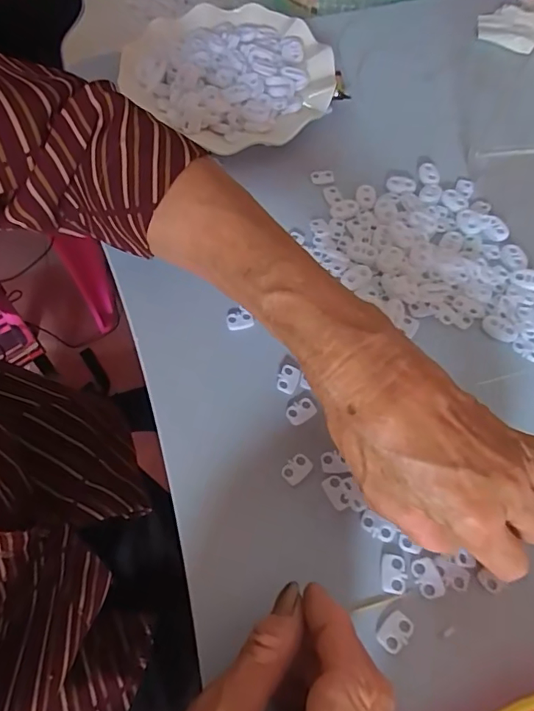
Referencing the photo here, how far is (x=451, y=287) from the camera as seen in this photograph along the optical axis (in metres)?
0.358

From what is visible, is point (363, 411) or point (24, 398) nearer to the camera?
point (363, 411)

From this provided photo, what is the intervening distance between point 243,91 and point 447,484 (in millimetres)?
337

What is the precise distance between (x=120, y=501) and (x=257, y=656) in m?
0.210

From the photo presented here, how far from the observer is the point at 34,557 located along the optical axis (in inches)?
14.65

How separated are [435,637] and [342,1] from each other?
58.2 cm

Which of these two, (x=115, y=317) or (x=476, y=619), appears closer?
(x=476, y=619)

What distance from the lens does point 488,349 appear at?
34.6cm

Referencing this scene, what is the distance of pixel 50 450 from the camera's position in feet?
1.298

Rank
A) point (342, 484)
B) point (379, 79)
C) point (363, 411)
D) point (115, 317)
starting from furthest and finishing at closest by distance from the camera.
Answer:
1. point (115, 317)
2. point (379, 79)
3. point (342, 484)
4. point (363, 411)

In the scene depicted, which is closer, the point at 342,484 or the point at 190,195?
the point at 190,195

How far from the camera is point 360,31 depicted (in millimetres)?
505

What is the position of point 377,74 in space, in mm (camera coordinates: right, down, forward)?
(107, -276, 489)

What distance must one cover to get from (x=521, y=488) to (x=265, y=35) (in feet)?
1.374

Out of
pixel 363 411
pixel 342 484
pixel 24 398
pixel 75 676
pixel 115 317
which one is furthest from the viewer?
pixel 115 317

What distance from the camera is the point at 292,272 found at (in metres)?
0.245

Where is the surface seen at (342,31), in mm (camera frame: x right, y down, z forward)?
(74, -325, 494)

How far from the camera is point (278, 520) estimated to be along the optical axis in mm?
291

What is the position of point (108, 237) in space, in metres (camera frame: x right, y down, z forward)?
(-0.099, -0.074, 0.303)

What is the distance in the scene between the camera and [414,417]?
223 millimetres

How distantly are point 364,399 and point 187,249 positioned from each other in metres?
0.120

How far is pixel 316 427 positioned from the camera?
1.031 feet
